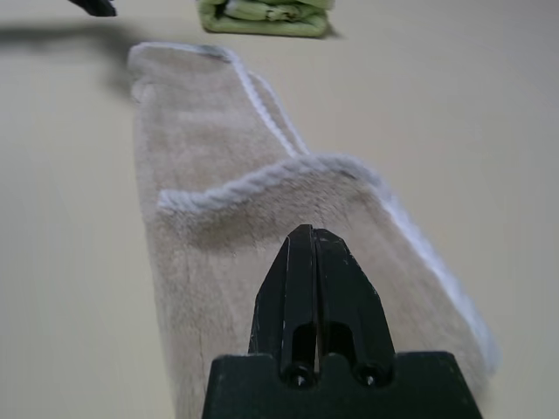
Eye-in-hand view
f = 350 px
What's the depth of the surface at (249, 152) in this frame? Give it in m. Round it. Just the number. 0.26
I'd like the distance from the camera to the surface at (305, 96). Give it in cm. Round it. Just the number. 36
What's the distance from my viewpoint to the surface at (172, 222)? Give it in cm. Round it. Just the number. 18
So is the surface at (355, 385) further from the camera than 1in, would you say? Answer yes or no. yes
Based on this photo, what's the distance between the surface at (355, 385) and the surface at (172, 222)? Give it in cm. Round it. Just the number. 14
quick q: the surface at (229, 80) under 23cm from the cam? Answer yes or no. no
